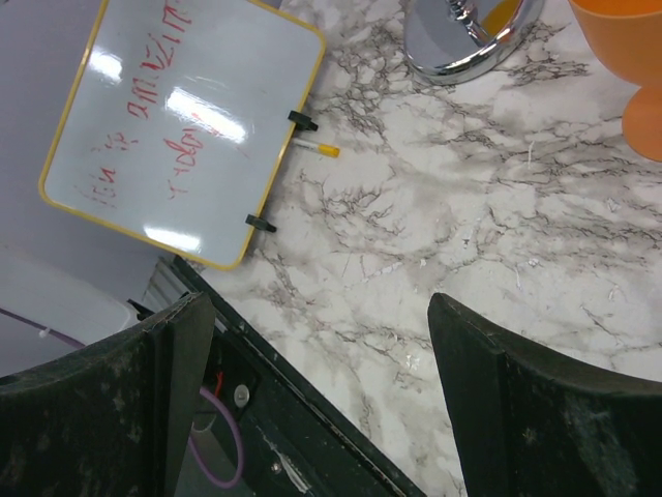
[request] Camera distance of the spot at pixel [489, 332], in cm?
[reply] I'd estimate 10.1 centimetres.
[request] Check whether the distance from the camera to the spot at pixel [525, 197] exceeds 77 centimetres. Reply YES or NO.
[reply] NO.
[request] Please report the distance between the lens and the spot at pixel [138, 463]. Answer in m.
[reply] The depth is 0.093 metres.
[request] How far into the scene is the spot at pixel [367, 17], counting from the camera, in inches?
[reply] 21.3 inches from the camera.
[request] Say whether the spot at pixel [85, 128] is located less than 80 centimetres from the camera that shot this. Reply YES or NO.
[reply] YES.
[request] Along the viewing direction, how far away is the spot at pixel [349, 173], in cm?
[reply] It's 49.3 centimetres away.
